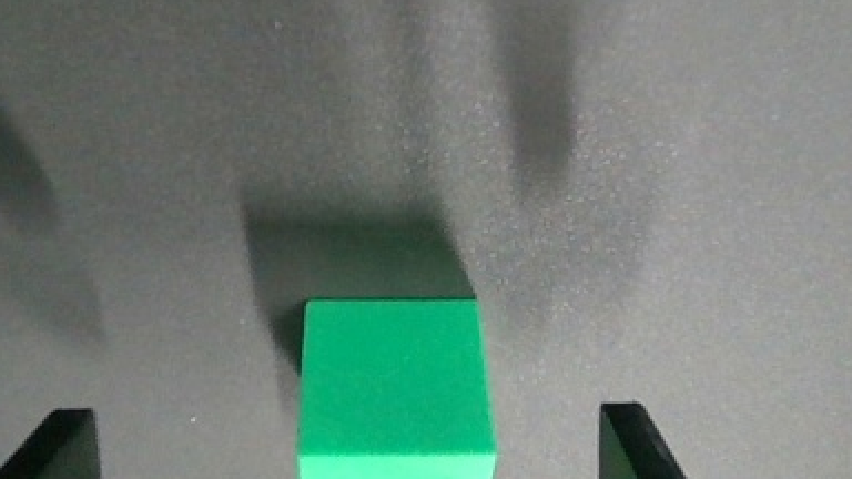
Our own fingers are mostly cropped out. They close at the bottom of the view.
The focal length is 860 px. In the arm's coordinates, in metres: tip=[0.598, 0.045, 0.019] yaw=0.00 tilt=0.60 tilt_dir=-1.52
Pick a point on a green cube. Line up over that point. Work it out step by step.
Green cube: pixel (393, 420)
Where the gripper would land: (352, 463)
Offset right in the picture ≈ 0.009 m
Offset up in the picture ≈ 0.017 m
Picture right, in the arm's axes = (cos(yaw), sin(yaw)) = (cos(0.00), sin(0.00)) = (1.000, 0.000)
Picture up, in the arm's axes = (-sin(yaw), cos(yaw)) = (0.000, 1.000)
Move = offset right × picture right + offset up × picture up = 0.009 × (1.000, 0.000) + 0.017 × (0.000, 1.000) = (0.009, 0.017) m
Goal = tip + move = (0.598, 0.045) + (0.009, 0.017) = (0.607, 0.062) m
Length of the move = √(0.009² + 0.017²) = 0.019 m
Lined up already (within 0.02 m)? 0.019 < 0.02, so yes
